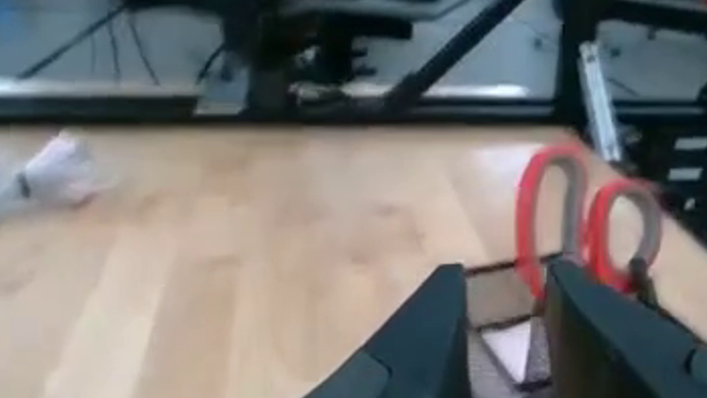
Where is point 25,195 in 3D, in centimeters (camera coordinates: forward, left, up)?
(56.6, 26.1, 0.4)

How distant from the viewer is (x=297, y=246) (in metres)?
0.522

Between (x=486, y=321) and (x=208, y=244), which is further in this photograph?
(x=208, y=244)

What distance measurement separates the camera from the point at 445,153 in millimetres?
701

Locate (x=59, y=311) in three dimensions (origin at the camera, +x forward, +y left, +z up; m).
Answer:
(0.447, 0.184, -0.071)

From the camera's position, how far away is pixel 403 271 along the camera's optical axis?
0.487 metres

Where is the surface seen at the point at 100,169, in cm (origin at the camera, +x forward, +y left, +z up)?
(62.0, 22.3, 2.7)

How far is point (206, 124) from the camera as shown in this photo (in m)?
0.758

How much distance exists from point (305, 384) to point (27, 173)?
0.324 metres

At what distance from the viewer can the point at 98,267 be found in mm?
495

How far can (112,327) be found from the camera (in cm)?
43.1

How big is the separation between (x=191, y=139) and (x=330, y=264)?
0.297 meters

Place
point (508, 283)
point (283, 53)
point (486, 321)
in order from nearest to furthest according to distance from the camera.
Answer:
point (486, 321), point (508, 283), point (283, 53)

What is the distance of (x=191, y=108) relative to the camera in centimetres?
76.6

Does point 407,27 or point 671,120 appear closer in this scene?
point 671,120

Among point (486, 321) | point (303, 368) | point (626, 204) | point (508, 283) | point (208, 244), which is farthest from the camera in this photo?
point (626, 204)

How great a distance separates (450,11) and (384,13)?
0.393 ft

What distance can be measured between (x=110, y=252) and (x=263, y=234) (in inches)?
4.35

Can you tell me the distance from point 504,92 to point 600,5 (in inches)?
7.24

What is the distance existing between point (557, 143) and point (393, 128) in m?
0.191

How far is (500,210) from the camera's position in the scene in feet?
1.900

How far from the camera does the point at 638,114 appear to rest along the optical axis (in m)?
0.794

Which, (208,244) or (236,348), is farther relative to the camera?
(208,244)
